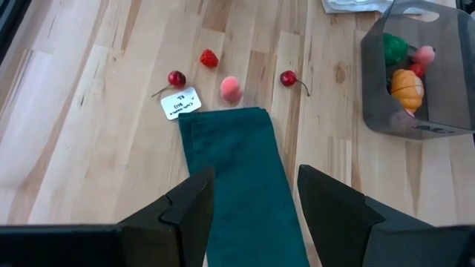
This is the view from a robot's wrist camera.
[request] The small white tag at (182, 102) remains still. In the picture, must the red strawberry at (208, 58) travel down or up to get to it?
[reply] down
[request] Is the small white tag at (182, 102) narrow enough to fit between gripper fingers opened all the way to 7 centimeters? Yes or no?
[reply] yes
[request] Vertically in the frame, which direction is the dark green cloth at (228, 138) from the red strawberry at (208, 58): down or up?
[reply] down
